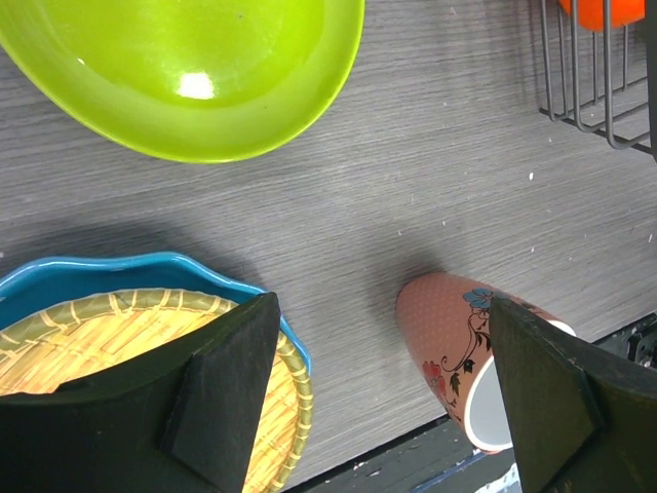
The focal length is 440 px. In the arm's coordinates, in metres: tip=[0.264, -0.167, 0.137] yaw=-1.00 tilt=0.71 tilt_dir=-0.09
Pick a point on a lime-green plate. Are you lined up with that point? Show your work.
Lime-green plate: pixel (198, 79)
Going straight down, the gripper lands at: (282, 218)
Offset right in the picture ~ -0.036 m
Offset up in the picture ~ 0.073 m
Picture right, in the arm's axes = (cos(yaw), sin(yaw)) = (cos(-1.00), sin(-1.00)) = (0.540, -0.841)
Picture up, in the arm's axes = (-sin(yaw), cos(yaw)) = (0.841, 0.540)
Move = offset right * picture right + offset up * picture up = -0.036 * (0.540, -0.841) + 0.073 * (0.841, 0.540) = (0.042, 0.070) m
Target = tip + move = (0.264, -0.167) + (0.042, 0.070) = (0.306, -0.097) m
Distance to move = sqrt(0.042**2 + 0.070**2) = 0.082 m
Lined up (within 0.02 m)? 0.082 >= 0.02, so no
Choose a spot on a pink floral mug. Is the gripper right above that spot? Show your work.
Pink floral mug: pixel (442, 302)
Going straight down, the gripper lands at: (282, 218)
Offset right in the picture ~ 0.080 m
Offset up in the picture ~ -0.051 m
Picture right, in the arm's axes = (cos(yaw), sin(yaw)) = (cos(-1.00), sin(-1.00)) = (0.540, -0.841)
Picture up, in the arm's axes = (-sin(yaw), cos(yaw)) = (0.841, 0.540)
Move = offset right * picture right + offset up * picture up = 0.080 * (0.540, -0.841) + (-0.051) * (0.841, 0.540) = (0.000, -0.095) m
Target = tip + move = (0.264, -0.167) + (0.000, -0.095) = (0.264, -0.262) m
Distance to move = sqrt(0.000**2 + (-0.095)**2) = 0.095 m
Lined up (within 0.02 m)? 0.095 >= 0.02, so no
